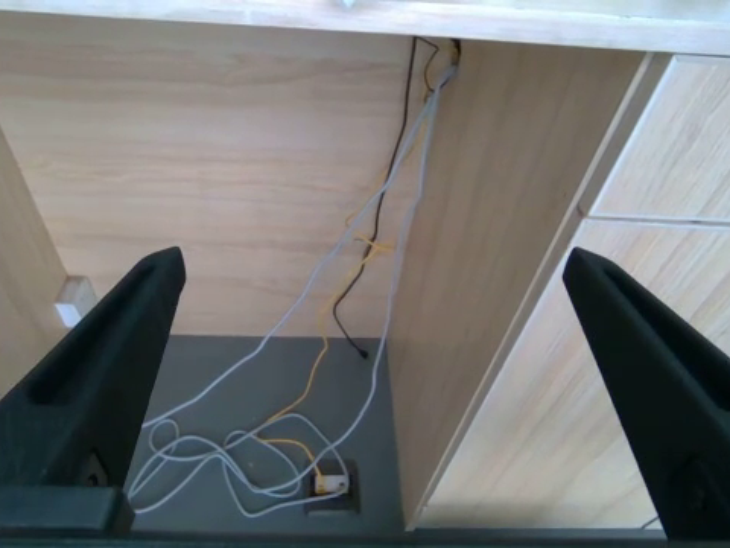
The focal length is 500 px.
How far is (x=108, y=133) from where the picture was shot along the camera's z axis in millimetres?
892

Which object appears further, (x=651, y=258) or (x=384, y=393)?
(x=384, y=393)

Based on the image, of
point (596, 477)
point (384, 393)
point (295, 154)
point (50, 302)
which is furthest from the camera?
point (384, 393)

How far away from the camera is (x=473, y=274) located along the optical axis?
680 mm

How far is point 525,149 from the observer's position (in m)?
0.544

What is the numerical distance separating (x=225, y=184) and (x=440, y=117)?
1.350 feet

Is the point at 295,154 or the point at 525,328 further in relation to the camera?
the point at 295,154

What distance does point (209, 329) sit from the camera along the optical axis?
4.166 ft

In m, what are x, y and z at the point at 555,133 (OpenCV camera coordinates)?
(0.169, -0.125, 0.478)

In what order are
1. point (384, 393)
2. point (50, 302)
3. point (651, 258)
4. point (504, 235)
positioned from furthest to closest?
point (384, 393) > point (50, 302) > point (504, 235) > point (651, 258)

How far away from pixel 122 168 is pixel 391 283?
0.594 meters

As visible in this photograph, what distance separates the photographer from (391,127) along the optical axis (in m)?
0.911

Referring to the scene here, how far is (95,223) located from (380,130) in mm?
597

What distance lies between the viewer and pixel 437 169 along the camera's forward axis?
0.874 m

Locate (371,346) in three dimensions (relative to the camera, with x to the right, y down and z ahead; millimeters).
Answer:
(15, 181, 1284)

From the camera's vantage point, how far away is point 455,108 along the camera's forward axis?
31.06 inches

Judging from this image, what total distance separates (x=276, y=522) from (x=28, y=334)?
0.603 meters

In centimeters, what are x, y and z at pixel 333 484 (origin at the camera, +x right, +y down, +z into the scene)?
(-6.6, 43.6, 106.6)

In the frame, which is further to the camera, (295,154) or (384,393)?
(384,393)

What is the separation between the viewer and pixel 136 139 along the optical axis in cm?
90.5

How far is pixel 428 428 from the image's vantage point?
2.879 feet

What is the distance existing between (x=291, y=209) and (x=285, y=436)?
490 millimetres

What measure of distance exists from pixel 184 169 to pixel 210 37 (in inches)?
9.77
